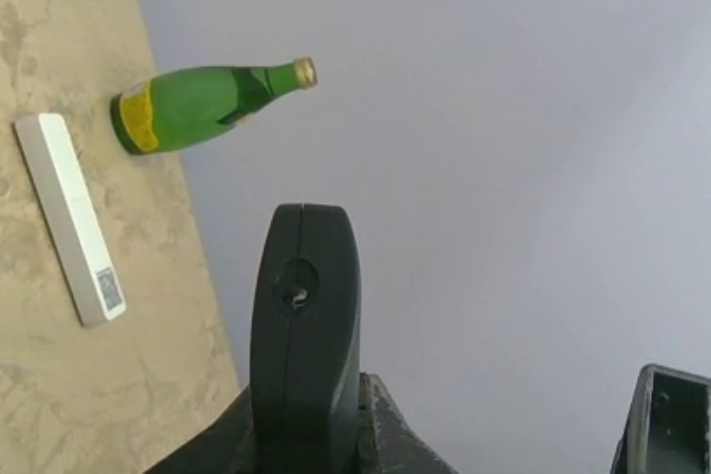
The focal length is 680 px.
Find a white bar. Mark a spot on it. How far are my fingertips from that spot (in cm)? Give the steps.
Where the fingertips would meet: pixel (321, 382), depth ~ 14.8 cm
White bar: pixel (69, 217), depth ~ 46.3 cm
Ahead = object depth - fingertip depth = 46.3 - 14.8 = 31.5 cm
Right of the fingertips ~ -18.9 cm
Down from the fingertips ~ -6.0 cm
Total distance = sqrt(ahead**2 + right**2 + down**2) = sqrt(31.5**2 + (-18.9)**2 + (-6.0)**2) = 37.2 cm
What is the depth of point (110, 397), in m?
0.494
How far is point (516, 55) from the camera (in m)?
0.766
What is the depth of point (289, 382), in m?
0.082
